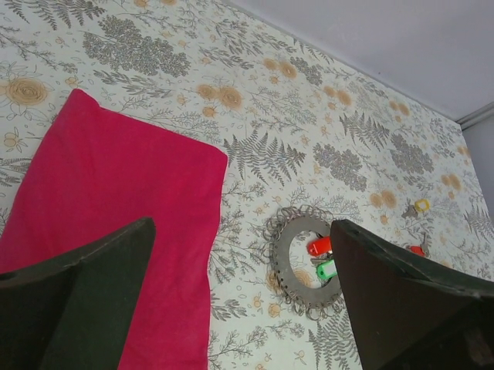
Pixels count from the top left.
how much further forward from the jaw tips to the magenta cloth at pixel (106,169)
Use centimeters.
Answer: Around 15.9cm
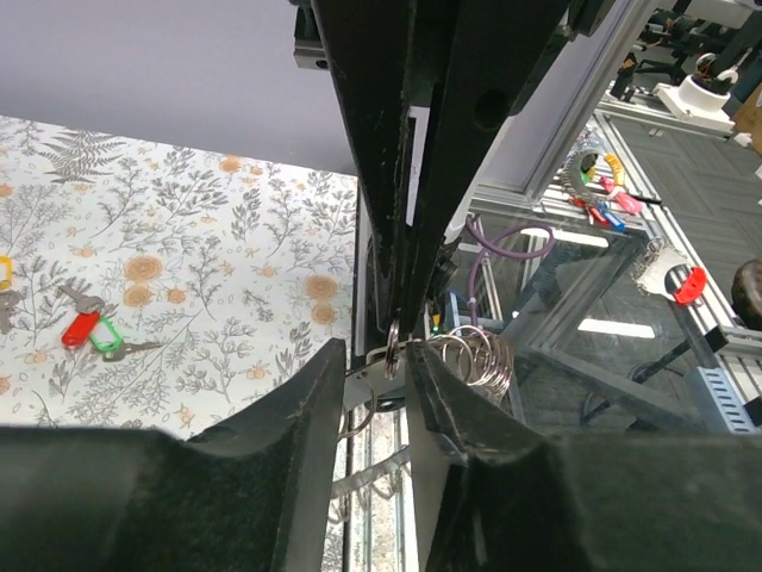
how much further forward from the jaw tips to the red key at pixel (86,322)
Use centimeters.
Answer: Around 19.2cm
